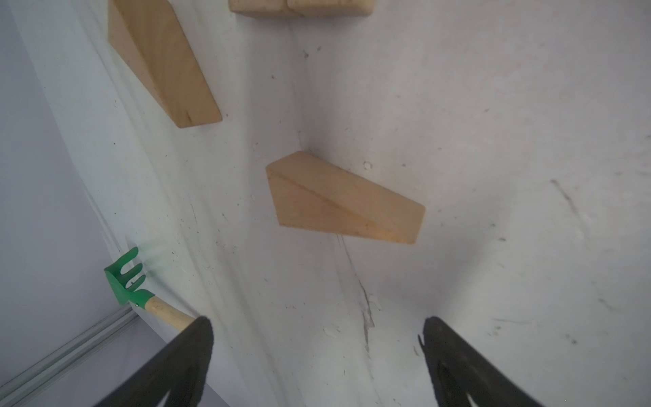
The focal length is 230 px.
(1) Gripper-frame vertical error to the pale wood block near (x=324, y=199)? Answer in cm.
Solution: Up: 4.8 centimetres.
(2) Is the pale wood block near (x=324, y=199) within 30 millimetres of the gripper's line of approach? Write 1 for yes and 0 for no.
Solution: 0
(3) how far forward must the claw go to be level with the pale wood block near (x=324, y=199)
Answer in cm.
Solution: Roughly 1.7 centimetres.
